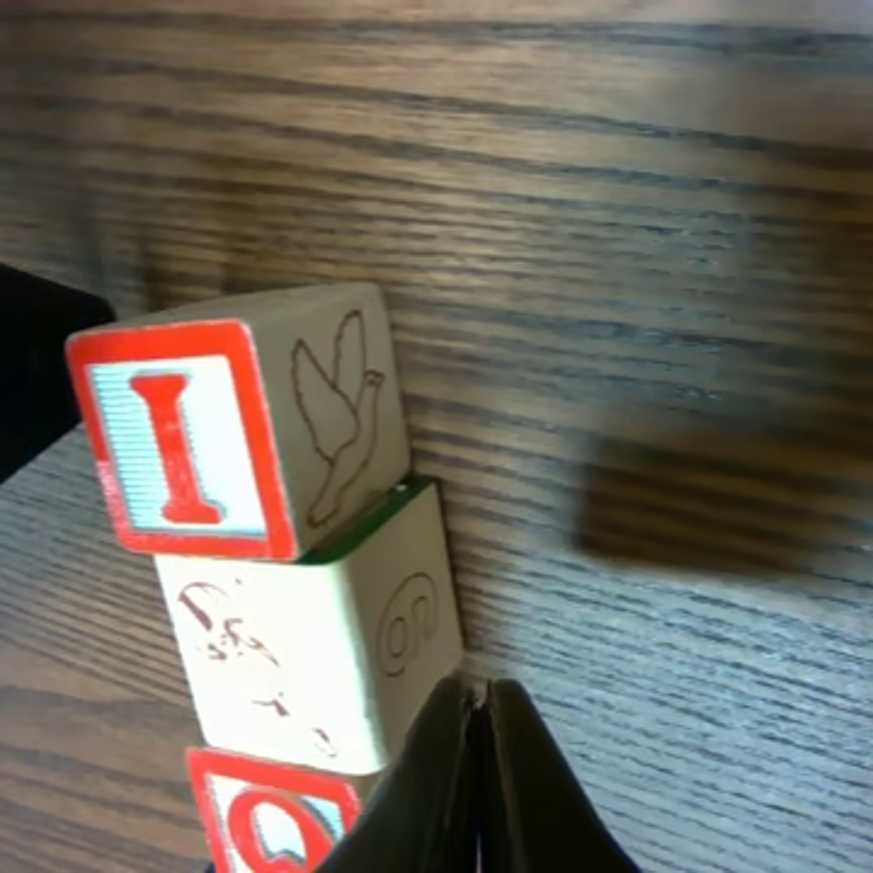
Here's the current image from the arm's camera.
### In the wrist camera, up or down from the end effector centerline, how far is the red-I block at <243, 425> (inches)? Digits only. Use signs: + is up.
+1.3

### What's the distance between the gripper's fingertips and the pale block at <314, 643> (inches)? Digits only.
0.9

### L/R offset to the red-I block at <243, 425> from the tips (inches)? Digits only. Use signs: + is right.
-1.1

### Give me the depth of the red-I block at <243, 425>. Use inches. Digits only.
3.6

